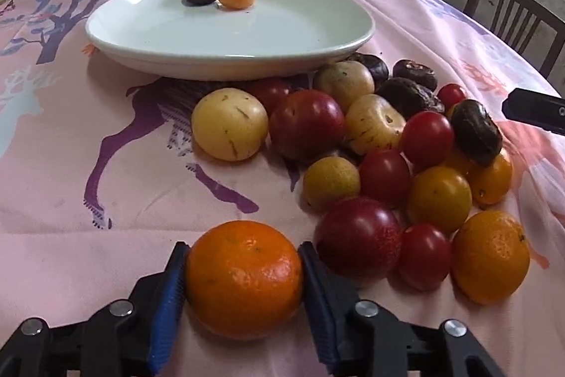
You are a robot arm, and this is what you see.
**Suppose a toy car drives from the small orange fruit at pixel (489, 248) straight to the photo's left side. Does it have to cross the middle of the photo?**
yes

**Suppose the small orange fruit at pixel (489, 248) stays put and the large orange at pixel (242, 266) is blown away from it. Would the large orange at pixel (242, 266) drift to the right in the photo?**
no

